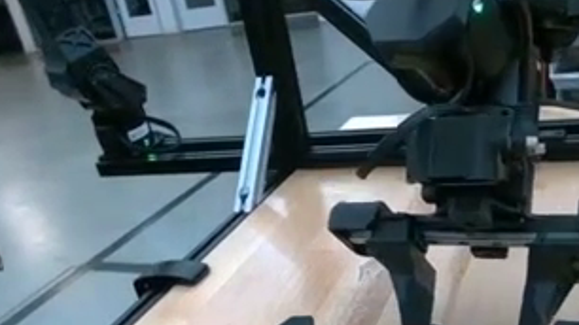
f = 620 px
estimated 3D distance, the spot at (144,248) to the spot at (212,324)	224.1 cm
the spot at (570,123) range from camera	59.0 cm
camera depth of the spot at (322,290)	44.6 cm
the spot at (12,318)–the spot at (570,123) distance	200.9 cm
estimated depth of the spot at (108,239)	264.6 cm
